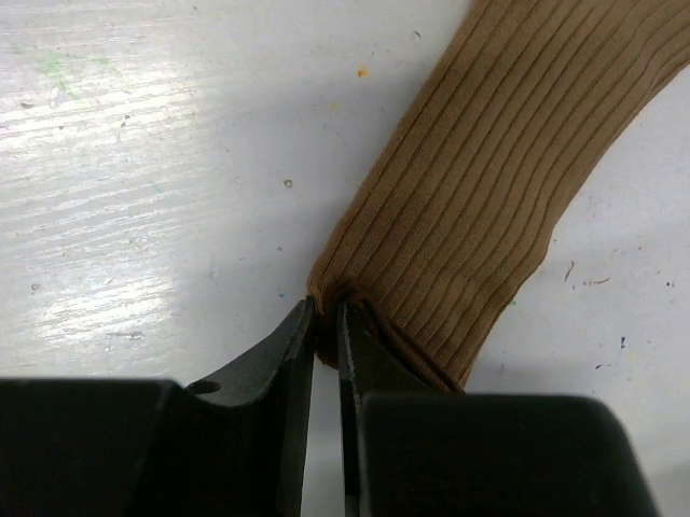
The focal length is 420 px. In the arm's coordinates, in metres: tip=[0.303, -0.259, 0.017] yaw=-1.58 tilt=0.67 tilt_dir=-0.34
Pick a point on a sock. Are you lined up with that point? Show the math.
Sock: at (537, 83)
Going straight down, the gripper lands at: (326, 311)
Gap right in the image ≈ 0.077 m
Gap up in the image ≈ 0.079 m
Image right, in the arm's axes = (cos(yaw), sin(yaw)) = (cos(-1.58), sin(-1.58)) = (-0.009, -1.000)
Image up, in the arm's axes = (-sin(yaw), cos(yaw)) = (1.000, -0.009)
Move = gap right · image right + gap up · image up = 0.077 · (-0.009, -1.000) + 0.079 · (1.000, -0.009) = (0.078, -0.078) m
Goal = tip + move = (0.303, -0.259) + (0.078, -0.078) = (0.381, -0.337) m
Distance to move = √(0.078² + (-0.078)²) = 0.110 m
Lined up (within 0.02 m)? 0.110 ≥ 0.02, so no
